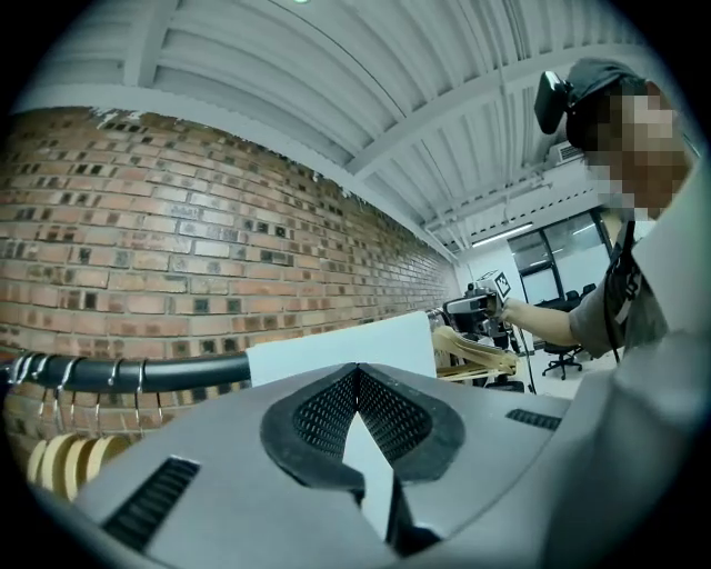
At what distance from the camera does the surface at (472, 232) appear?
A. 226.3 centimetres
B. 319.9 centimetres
B.
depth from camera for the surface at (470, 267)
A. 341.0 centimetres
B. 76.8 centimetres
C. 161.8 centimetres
A.
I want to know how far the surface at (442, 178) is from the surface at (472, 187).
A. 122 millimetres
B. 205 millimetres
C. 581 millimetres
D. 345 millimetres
C.
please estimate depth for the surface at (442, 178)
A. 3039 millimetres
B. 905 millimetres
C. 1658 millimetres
C.
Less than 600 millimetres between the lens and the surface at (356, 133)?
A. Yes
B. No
B.
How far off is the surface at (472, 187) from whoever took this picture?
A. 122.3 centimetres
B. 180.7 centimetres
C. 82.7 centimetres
B.
